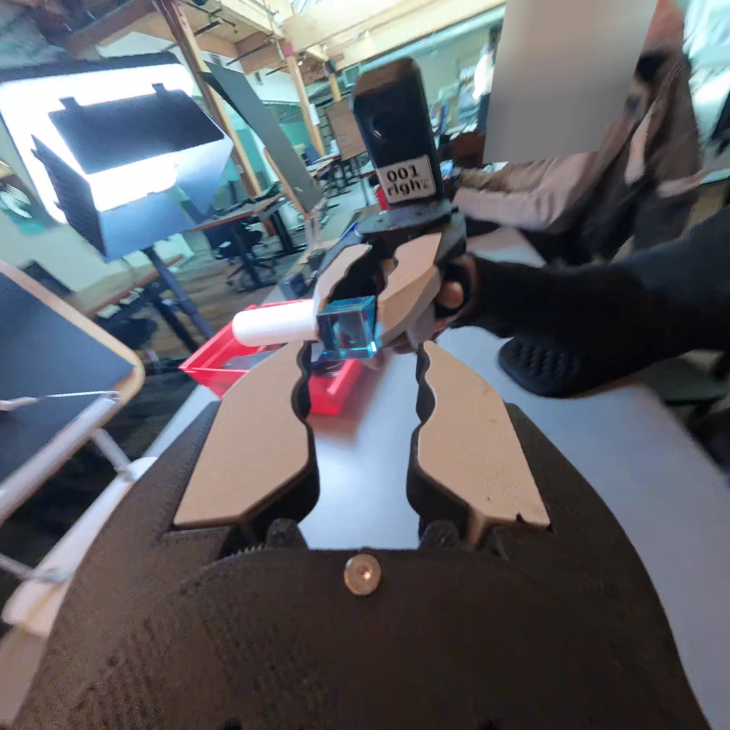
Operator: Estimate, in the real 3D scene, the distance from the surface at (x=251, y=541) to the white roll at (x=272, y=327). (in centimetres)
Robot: 53.1 centimetres
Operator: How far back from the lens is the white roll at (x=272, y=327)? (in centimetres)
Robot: 56.4 centimetres
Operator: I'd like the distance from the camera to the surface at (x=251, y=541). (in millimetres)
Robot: 65 millimetres
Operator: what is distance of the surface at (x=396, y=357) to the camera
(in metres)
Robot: 0.548 metres
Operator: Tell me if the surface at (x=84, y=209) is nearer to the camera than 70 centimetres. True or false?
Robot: true
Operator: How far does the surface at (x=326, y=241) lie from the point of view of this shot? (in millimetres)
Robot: 1321 millimetres
